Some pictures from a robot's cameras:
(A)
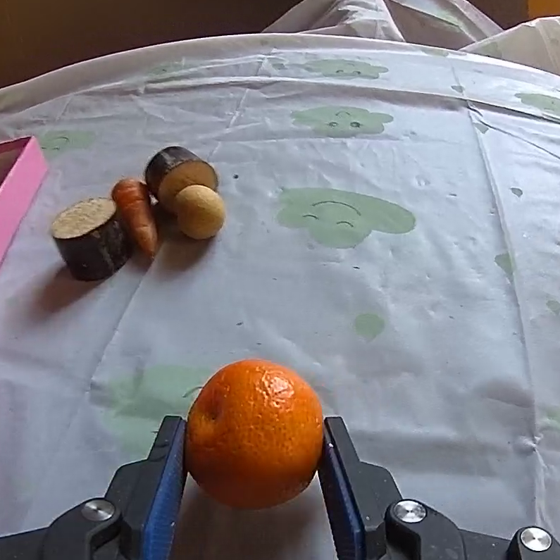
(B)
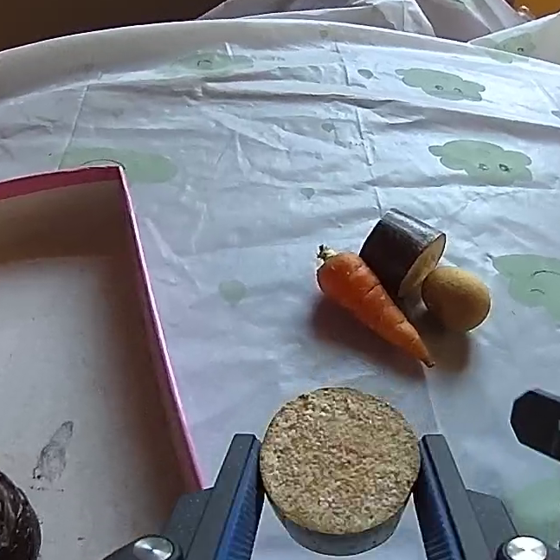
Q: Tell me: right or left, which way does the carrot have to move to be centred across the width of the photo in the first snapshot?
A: Right
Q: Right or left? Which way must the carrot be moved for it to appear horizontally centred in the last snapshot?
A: Left
